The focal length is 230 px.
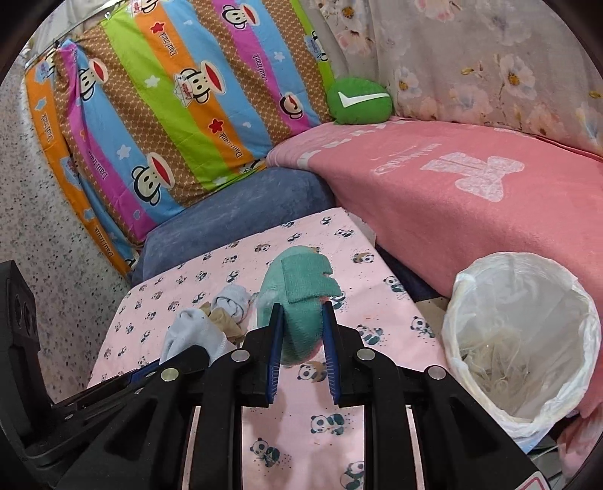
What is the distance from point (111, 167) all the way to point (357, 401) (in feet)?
3.528

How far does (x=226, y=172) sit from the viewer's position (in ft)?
3.271

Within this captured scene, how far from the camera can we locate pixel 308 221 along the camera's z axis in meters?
0.524

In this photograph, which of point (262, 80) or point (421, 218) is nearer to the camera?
point (421, 218)

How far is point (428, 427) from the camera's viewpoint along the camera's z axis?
0.050 metres

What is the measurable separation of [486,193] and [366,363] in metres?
0.432

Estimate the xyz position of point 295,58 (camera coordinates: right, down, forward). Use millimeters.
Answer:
(-39, -989, 875)

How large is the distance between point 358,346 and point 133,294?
2.227 feet

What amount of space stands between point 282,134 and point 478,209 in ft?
3.241

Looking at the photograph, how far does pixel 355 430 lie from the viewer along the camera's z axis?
17.6cm

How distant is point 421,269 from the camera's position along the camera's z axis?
1.671 ft

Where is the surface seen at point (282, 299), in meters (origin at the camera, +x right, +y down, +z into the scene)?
(-0.010, 0.023, 0.120)

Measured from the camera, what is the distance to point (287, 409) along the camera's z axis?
8.42 inches

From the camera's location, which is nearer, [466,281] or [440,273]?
[466,281]

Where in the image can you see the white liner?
(471, 286)

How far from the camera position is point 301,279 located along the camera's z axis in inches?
4.73

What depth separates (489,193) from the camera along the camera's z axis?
0.322 meters

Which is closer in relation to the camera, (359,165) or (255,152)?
(359,165)
